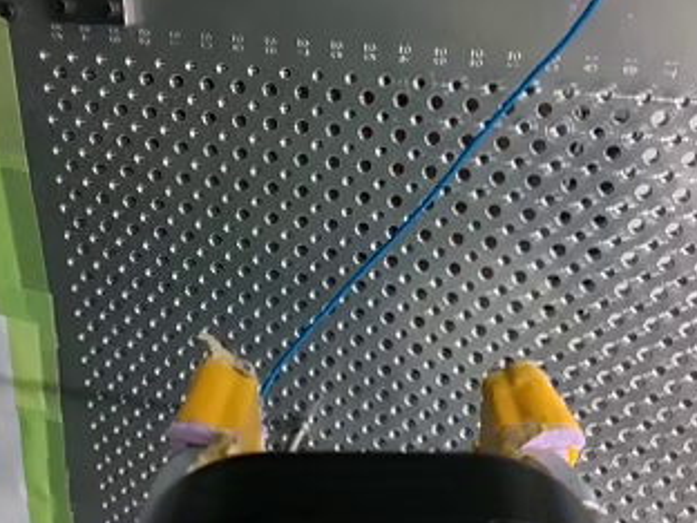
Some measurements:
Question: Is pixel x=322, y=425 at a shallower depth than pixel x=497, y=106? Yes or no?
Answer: no

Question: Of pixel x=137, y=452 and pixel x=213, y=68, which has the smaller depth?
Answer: pixel x=213, y=68

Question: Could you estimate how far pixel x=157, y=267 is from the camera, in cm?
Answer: 47.1

